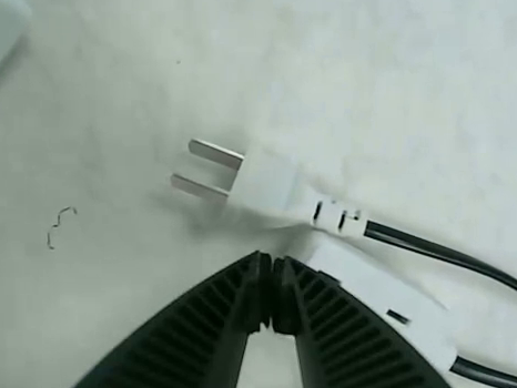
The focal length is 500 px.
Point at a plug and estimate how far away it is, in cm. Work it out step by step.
Position in the image: (272, 190)
Endpoints: (262, 221), (283, 156)
Apparent size = √((283 - 262)² + (221 - 156)²) = 68 px
Actual size ≈ 1.9 cm
Distance from the camera = focal length × actual size / apparent size = 500 × 1.9 / 68 = 14.0 cm
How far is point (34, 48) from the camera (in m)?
0.146
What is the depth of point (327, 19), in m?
0.149
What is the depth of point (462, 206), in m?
0.155
